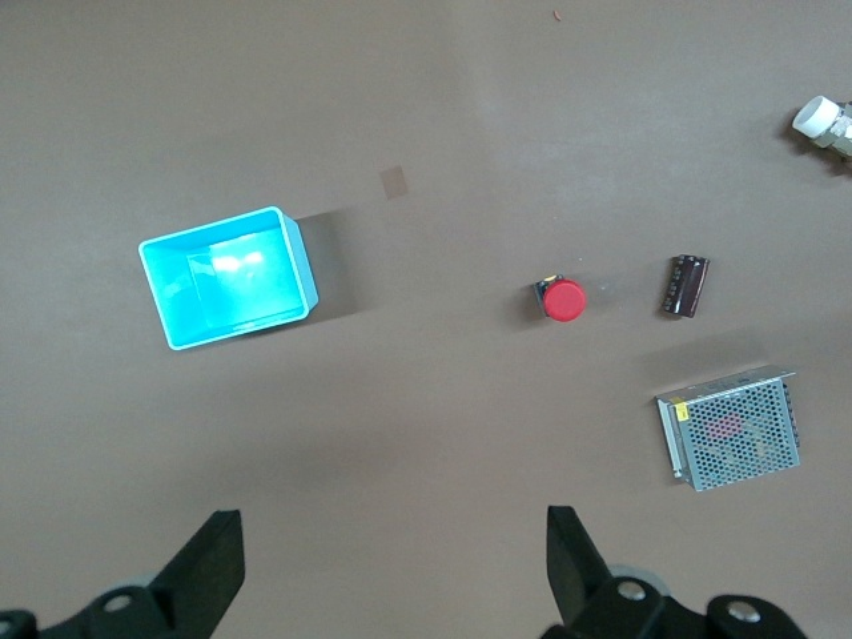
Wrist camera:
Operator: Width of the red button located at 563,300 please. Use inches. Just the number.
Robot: 1.5
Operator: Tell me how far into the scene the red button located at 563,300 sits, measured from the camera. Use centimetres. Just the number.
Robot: 47.0
